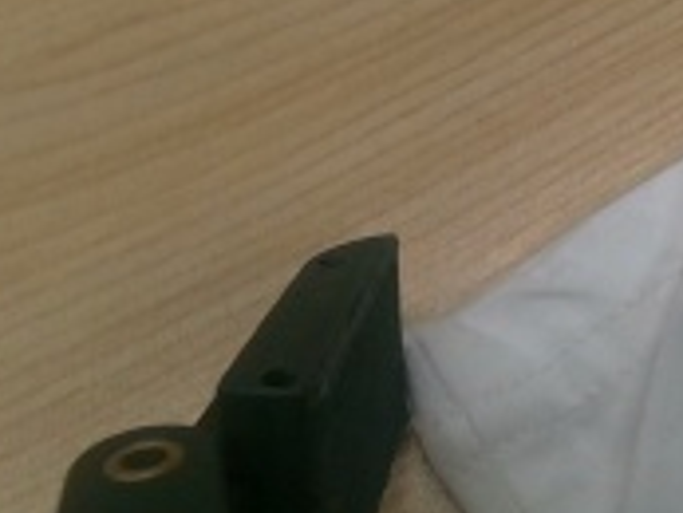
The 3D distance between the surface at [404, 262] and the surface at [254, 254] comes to 0.8 in.
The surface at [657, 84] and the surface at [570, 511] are 2.6 in apart.
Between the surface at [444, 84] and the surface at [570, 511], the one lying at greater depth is the surface at [444, 84].
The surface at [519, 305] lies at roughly 4.5 in from the camera.
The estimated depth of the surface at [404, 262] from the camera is 4.7 in.
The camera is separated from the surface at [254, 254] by 4.9 in.
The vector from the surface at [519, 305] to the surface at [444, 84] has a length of 1.5 in.
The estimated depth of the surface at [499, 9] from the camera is 5.3 in.
